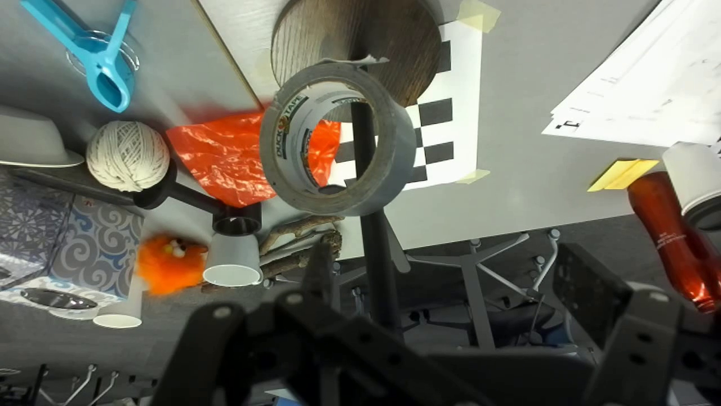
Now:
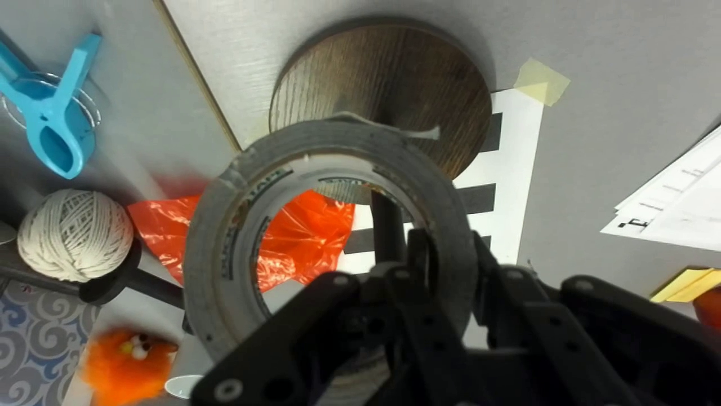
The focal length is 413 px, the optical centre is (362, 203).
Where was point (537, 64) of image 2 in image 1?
[473, 1]
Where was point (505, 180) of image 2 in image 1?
[459, 95]
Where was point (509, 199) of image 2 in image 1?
[464, 111]
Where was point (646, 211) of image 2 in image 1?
[576, 114]
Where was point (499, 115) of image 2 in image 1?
[447, 42]
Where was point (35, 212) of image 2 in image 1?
[97, 140]
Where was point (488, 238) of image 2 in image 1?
[450, 143]
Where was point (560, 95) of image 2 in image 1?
[494, 24]
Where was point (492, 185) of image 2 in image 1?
[449, 99]
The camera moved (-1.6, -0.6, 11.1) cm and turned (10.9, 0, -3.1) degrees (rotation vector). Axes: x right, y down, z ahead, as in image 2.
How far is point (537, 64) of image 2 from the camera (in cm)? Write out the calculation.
Same point in image 1: (473, 1)
Lens distortion: small
Without the rotation = (473, 1) rotated by (-10.9, 0, 3.1) degrees = (473, 97)
Disparity in x = 473 - 537 = -64 px
Pixels from centre = 473 - 362 = 111 px
Depth = (focal length * move right - pixels from centre * move ahead) / disparity = (413 * (-1.6) - 111 * 11.1) / (-64) = (-660.8 - 1232.1) / (-64) = -1892.9 / (-64) = 29.6 cm
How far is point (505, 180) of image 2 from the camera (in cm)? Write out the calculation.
Same point in image 1: (459, 95)
Lens distortion: small
Without the rotation = (459, 95) rotated by (-10.9, 0, 3.1) degrees = (460, 181)
Disparity in x = 460 - 505 = -45 px
Pixels from centre = 460 - 362 = 98 px
Depth = (focal length * move right - pixels from centre * move ahead) / disparity = (413 * (-1.6) - 98 * 11.1) / (-45) = (-660.8 - 1087.8) / (-45) = -1748.6 / (-45) = 38.9 cm
